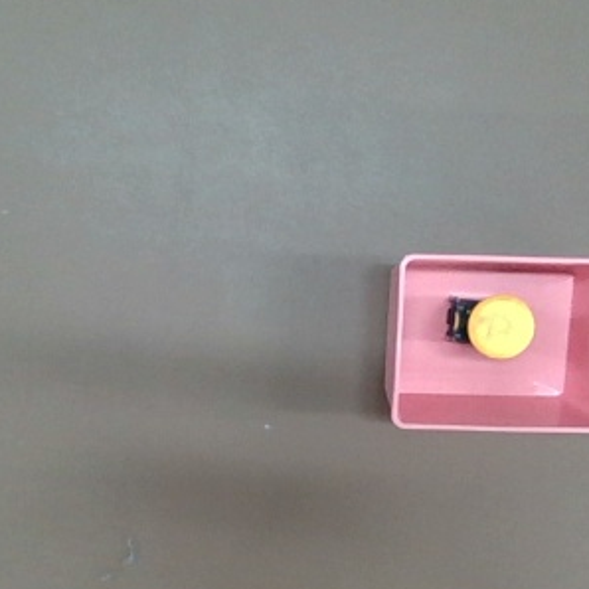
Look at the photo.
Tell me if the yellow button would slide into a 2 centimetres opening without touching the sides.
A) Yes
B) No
B
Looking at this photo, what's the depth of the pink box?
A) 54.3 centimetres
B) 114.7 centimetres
A
